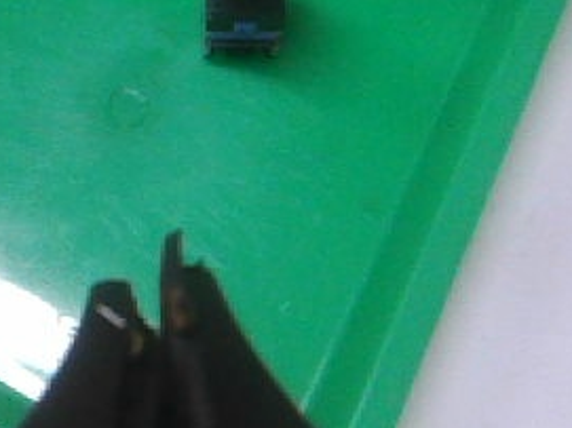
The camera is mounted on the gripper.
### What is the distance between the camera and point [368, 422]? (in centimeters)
34.6

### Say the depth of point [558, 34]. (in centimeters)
42.3

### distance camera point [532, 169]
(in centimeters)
40.5

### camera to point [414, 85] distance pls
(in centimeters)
40.9

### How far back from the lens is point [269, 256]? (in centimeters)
38.3

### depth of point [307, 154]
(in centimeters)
39.6

